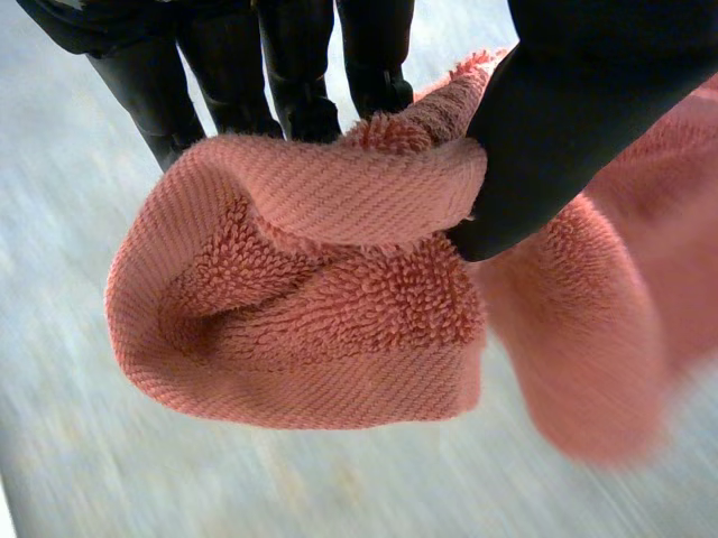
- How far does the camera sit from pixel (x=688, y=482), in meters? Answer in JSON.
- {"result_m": 0.477}
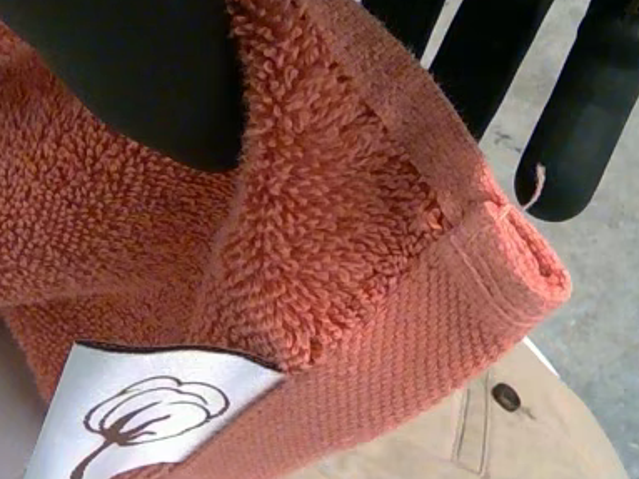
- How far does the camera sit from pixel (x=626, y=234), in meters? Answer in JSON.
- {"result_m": 0.568}
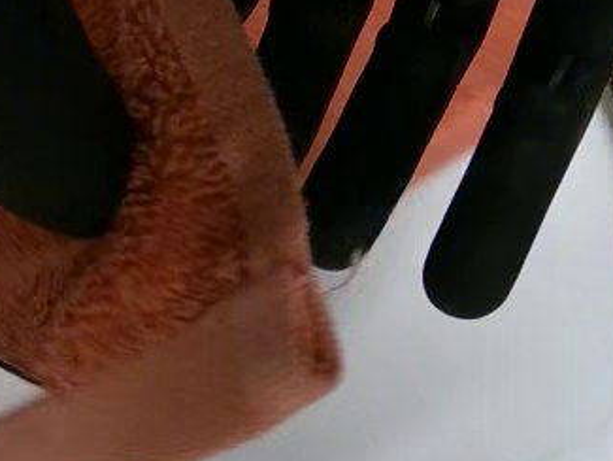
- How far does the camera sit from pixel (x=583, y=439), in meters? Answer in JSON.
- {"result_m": 0.275}
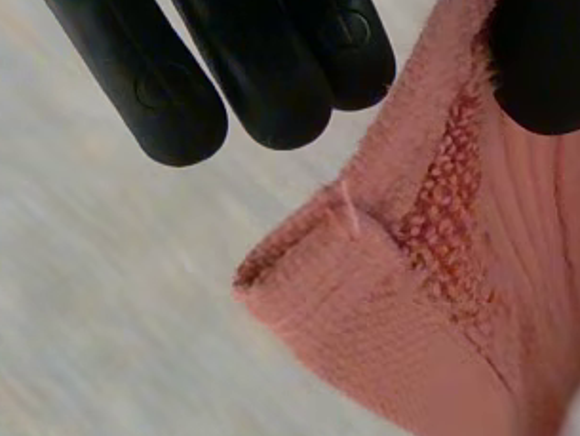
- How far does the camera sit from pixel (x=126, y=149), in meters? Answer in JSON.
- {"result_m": 0.537}
